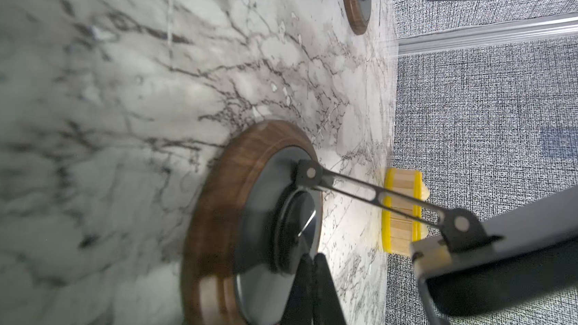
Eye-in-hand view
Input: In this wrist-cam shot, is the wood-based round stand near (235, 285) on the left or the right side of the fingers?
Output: left
